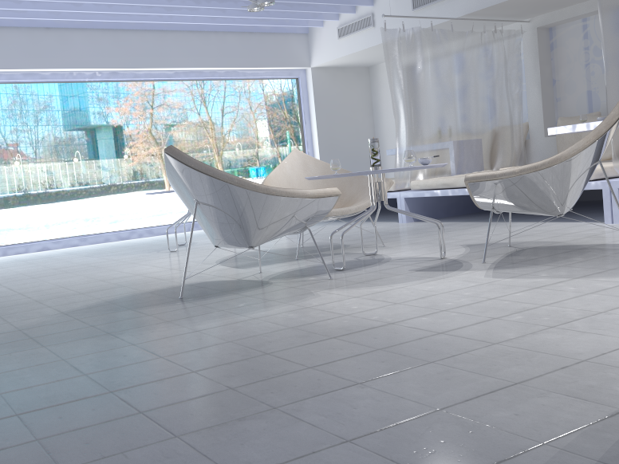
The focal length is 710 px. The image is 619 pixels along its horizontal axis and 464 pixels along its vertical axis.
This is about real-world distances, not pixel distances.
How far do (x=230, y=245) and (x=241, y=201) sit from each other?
0.36m

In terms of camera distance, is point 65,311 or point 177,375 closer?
point 177,375

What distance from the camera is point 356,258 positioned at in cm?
441

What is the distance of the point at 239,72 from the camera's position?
360 inches

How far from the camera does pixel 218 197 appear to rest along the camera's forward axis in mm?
3414

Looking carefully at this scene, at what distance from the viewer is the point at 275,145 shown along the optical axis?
11355mm

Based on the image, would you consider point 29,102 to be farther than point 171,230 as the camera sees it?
Yes

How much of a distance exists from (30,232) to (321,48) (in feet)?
15.0

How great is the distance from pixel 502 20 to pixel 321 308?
5.68m

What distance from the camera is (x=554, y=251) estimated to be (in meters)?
3.89

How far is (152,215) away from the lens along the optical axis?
10.2 metres

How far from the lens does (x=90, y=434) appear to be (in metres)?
1.61

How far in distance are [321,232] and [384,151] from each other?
3701 millimetres

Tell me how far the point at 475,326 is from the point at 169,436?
1.15 metres

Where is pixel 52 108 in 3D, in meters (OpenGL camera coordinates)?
(-3.48, 1.67, -9.44)

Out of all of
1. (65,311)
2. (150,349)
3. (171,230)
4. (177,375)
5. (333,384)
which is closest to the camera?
(333,384)

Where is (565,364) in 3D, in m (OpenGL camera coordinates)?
(0.65, -0.34, -1.82)

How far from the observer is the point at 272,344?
2.32 meters

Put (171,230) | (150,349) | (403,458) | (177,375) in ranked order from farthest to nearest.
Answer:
(171,230)
(150,349)
(177,375)
(403,458)

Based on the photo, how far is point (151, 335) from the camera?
8.72 ft

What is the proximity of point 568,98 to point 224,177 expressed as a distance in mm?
5564

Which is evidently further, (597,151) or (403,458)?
(597,151)

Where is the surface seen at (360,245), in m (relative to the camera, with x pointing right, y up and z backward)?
(0.37, -0.10, -5.20)
